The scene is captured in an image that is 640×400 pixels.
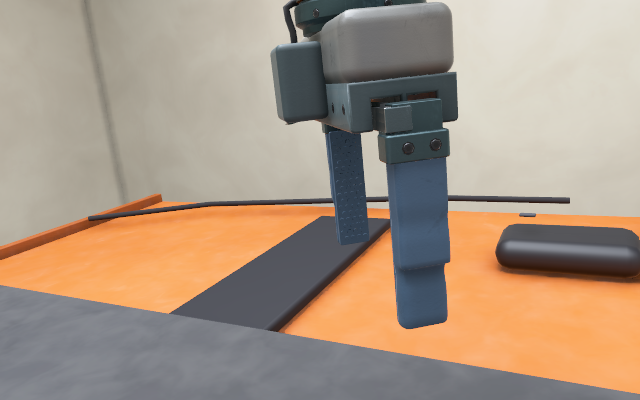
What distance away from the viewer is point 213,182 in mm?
2638

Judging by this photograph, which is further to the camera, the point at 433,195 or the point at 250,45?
the point at 250,45

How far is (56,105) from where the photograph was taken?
8.487 feet

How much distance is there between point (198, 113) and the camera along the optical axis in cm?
256.4

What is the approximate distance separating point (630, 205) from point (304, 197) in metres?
1.34

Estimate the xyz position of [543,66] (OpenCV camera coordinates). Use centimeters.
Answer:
(80.8, -48.2, 180.2)

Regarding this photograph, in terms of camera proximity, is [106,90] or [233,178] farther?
[106,90]

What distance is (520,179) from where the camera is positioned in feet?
6.36

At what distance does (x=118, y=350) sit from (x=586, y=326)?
50.1 centimetres

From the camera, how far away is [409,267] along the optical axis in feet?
0.66

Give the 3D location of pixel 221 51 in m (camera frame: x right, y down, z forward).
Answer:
(-0.475, -0.716, 2.404)

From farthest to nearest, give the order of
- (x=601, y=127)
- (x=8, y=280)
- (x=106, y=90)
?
(x=106, y=90) > (x=601, y=127) > (x=8, y=280)

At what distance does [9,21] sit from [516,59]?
89.86 inches

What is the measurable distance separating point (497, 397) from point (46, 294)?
2.018ft

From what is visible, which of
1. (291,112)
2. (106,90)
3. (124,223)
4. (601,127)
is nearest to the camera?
(291,112)

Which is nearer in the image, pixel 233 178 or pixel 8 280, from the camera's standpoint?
pixel 8 280

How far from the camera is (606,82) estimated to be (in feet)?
5.67

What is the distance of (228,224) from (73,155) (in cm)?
199.1

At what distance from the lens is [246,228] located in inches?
40.31

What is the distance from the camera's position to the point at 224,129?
251.6 cm

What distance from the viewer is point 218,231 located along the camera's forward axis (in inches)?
40.28

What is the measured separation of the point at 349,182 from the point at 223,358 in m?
0.27

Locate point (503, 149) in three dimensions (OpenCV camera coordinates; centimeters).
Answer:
(71.3, -19.6, 193.8)
